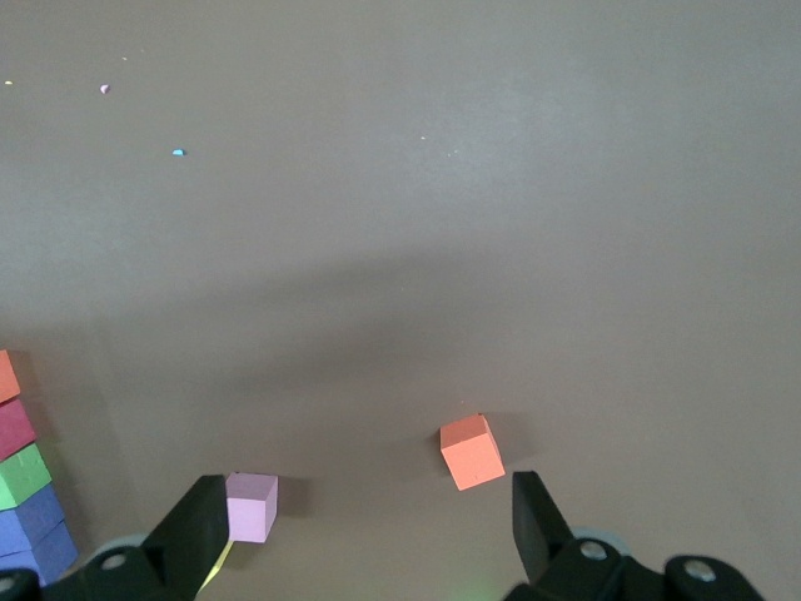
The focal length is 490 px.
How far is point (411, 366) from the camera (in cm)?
61.4
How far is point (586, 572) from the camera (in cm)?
9.7
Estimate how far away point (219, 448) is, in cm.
64.8
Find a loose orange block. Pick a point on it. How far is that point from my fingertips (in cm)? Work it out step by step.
Where the fingertips would meet: at (371, 478), depth ≈ 16.4 cm
Loose orange block: at (471, 452), depth ≈ 57.6 cm
Ahead = object depth - fingertip depth = 57.6 - 16.4 = 41.2 cm
Right of the fingertips ≈ 9.1 cm
Down from the fingertips ≈ 11.9 cm
Straight-line distance = sqrt(ahead^2 + right^2 + down^2) = sqrt(41.2^2 + 9.1^2 + 11.9^2) = 43.8 cm
